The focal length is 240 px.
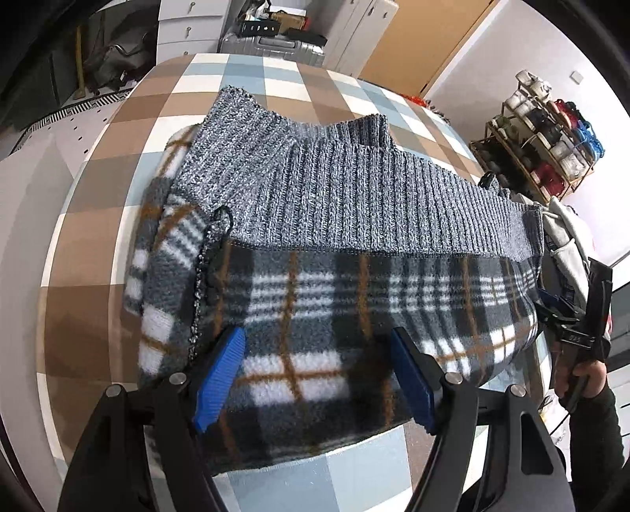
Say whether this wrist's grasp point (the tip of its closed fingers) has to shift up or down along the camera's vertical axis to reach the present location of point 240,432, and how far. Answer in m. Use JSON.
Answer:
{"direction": "down", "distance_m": 0.034}

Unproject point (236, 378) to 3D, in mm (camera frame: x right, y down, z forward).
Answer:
(-33, 46, 95)

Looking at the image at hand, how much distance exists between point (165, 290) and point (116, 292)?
0.040 metres

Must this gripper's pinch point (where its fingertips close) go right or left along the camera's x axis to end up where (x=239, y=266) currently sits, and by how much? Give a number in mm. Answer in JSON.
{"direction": "left", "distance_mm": 34}

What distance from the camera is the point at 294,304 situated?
113 millimetres

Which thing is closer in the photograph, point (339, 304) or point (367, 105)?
point (339, 304)

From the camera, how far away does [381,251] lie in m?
0.128

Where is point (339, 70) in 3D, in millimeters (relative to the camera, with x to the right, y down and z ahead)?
(151, -1206, 1077)

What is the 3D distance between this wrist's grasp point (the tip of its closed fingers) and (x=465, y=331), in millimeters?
99

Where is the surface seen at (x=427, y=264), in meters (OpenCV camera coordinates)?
(0.068, -0.005, 0.135)

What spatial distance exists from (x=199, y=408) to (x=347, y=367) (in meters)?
0.069

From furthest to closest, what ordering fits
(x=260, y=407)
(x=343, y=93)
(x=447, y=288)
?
(x=343, y=93) → (x=447, y=288) → (x=260, y=407)

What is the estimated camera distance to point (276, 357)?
102 millimetres

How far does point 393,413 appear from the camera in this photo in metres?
0.100

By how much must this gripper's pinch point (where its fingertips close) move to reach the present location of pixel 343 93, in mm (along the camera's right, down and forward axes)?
(46, -319, 176)

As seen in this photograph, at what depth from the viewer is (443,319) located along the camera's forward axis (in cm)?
13.2

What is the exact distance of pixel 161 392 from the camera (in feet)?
0.195

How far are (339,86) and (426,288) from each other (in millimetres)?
369

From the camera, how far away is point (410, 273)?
13.1 cm

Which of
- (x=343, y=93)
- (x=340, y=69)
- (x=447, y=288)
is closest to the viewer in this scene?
(x=447, y=288)

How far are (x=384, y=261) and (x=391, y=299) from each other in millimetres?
21

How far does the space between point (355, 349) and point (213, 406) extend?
6.9 cm

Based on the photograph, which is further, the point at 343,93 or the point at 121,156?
the point at 343,93

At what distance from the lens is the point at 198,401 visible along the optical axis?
61 mm

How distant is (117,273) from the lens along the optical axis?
0.317 feet

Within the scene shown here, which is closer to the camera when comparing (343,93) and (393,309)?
(393,309)

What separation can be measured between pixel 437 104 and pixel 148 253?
2.340 m
